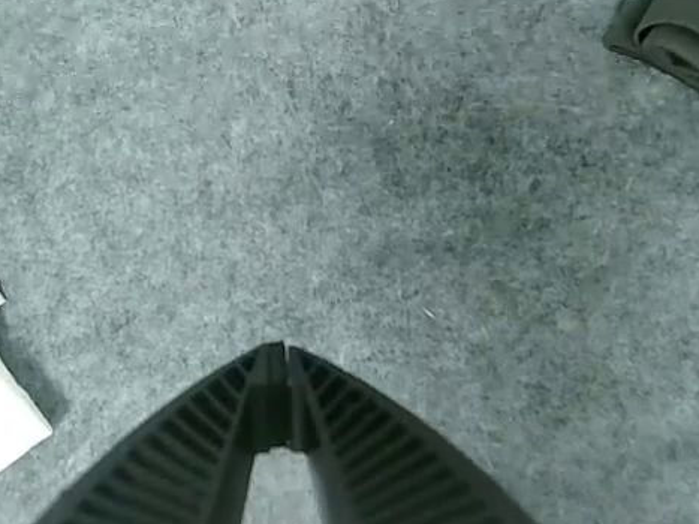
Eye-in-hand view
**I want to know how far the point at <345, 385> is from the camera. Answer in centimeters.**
~11.7 cm

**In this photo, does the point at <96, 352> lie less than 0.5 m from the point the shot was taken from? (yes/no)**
yes

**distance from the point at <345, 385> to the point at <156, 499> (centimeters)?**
~3.9 cm

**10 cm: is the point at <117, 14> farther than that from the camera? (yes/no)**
yes

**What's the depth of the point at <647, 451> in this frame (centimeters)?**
~22.7 cm

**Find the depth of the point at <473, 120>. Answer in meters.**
~0.228 m

